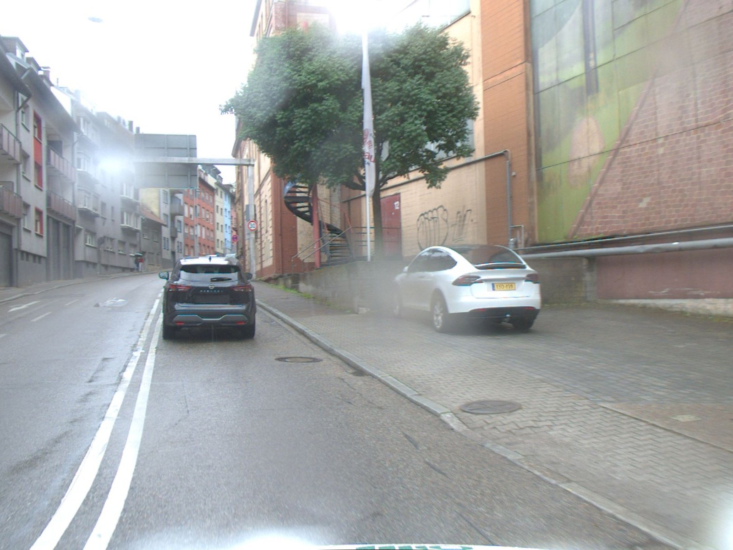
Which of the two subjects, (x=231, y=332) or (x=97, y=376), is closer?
(x=97, y=376)

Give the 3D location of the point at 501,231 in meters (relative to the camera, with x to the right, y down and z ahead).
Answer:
(4.56, -1.40, 24.90)

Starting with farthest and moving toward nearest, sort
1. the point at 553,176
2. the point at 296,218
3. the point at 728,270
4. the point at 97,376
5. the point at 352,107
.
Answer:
the point at 296,218 > the point at 553,176 > the point at 352,107 > the point at 728,270 > the point at 97,376

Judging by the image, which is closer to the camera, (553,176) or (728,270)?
(728,270)

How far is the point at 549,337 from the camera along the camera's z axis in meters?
14.5

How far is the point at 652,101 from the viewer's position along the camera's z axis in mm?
19184

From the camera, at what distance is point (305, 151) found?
20532mm

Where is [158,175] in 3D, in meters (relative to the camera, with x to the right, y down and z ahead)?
(-12.02, -5.45, 42.84)

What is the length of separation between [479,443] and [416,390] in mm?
2469

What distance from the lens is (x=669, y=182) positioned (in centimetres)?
1876

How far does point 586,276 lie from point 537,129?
17.7 feet

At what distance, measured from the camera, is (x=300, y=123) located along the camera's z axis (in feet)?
65.7

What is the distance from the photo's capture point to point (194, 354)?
13739 mm

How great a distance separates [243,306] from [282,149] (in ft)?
26.8

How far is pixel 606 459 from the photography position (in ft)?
20.6

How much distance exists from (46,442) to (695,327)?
1420cm

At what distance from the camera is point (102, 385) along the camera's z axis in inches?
396

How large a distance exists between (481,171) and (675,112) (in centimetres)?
832

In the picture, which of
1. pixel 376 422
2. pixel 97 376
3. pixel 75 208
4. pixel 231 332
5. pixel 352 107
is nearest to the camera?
pixel 376 422

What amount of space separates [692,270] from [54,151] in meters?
45.7

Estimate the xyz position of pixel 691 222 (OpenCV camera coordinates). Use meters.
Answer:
(8.02, -1.25, 18.12)

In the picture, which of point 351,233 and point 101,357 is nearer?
point 101,357

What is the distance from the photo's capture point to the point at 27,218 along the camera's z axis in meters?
42.6
